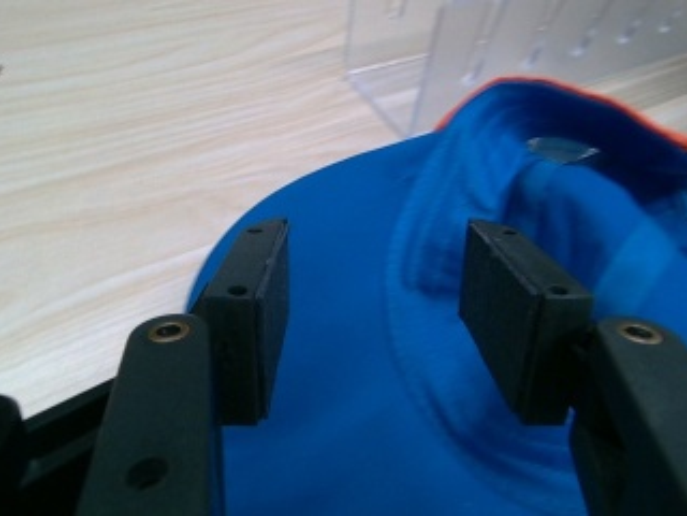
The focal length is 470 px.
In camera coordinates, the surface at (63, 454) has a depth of 6.4 centimetres.
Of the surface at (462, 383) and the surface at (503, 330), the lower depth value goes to the surface at (503, 330).
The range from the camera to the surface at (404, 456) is 14.0 centimetres.
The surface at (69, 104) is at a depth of 23.1 centimetres.
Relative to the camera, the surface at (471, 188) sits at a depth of 16.3 centimetres.
